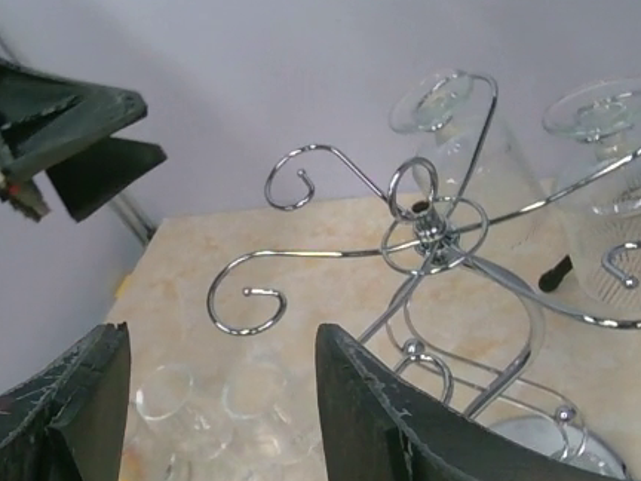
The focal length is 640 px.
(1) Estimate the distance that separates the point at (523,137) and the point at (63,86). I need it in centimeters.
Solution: 57.9
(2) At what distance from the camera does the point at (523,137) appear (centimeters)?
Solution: 78.3
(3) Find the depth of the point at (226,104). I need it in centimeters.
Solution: 86.2
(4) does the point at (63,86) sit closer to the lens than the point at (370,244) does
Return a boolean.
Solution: true
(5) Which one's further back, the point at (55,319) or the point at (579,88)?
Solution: point at (55,319)
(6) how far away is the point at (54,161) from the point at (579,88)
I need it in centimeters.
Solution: 57.8
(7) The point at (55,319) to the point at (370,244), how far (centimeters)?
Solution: 49.9
